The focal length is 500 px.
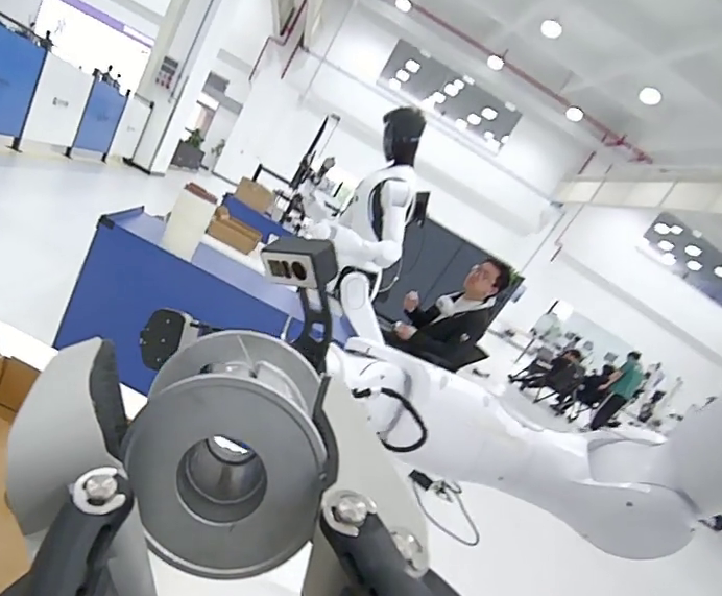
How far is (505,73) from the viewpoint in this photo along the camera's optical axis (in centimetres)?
789.3

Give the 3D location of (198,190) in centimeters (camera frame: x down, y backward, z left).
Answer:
(-20.9, -95.9, 30.4)

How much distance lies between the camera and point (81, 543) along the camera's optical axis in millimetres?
68

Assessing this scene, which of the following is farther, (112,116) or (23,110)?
(112,116)

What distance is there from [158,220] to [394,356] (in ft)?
3.04

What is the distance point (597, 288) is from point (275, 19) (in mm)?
5659

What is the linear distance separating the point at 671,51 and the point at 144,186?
567.7 cm

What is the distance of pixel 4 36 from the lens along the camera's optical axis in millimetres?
3555

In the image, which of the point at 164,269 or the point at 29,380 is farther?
the point at 164,269

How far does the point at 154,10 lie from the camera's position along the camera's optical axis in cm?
625.4

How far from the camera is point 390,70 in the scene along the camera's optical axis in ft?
25.65

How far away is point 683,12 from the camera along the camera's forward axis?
18.504 ft

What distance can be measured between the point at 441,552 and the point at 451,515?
416mm

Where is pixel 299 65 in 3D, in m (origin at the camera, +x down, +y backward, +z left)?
(-3.238, -7.613, 0.877)

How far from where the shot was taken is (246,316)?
1.00m

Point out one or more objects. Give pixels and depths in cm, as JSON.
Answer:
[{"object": "silver metal spool", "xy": [223, 470], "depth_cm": 11.3}]

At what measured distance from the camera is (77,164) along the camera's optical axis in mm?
5192

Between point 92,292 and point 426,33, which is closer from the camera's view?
point 92,292
